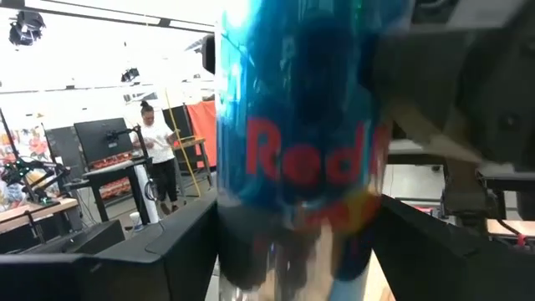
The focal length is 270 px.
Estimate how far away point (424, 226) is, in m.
0.07
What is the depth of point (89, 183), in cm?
289.2
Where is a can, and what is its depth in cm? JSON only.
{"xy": [303, 128], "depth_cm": 7.0}
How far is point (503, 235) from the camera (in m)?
0.57
